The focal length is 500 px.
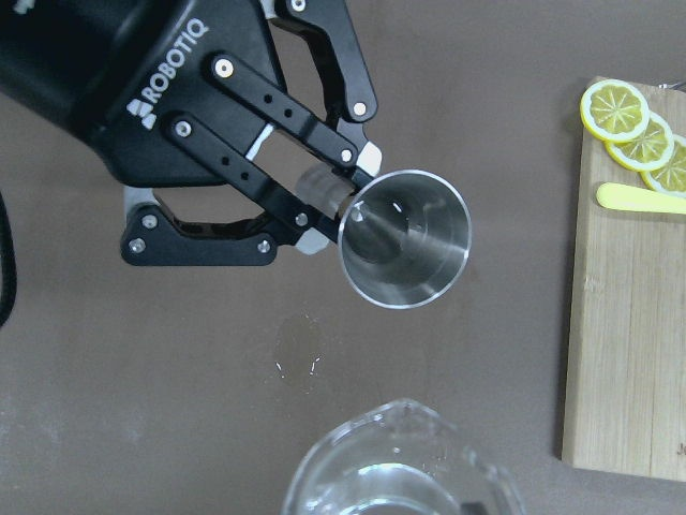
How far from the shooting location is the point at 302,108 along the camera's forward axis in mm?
187

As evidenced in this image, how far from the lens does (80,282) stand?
0.394m

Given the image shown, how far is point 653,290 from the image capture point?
406mm

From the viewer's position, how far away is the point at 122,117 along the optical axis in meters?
0.171

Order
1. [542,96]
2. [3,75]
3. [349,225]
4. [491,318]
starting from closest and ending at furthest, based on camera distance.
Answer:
[3,75], [349,225], [491,318], [542,96]

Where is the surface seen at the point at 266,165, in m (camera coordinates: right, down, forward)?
(-0.066, -0.076, 0.420)

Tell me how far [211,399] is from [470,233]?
0.282 meters

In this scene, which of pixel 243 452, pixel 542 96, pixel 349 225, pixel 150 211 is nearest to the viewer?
pixel 150 211

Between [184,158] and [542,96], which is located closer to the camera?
[184,158]

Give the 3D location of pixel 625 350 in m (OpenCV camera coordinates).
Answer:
(0.226, 0.076, 0.397)

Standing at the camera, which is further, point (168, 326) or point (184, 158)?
point (168, 326)

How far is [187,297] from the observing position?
15.65 inches

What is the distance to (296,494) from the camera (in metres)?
0.376

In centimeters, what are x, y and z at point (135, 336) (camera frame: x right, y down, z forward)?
(-16.4, 6.3, 39.0)

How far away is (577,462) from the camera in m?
0.381

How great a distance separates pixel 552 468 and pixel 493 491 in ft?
0.170

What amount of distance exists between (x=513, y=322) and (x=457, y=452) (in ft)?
0.375

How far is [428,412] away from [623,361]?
0.161m

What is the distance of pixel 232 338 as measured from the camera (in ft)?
1.295

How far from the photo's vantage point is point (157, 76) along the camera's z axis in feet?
0.555

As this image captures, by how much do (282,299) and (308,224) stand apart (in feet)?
0.672

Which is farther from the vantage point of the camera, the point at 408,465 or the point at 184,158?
the point at 408,465

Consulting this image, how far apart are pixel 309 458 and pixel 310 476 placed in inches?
0.52
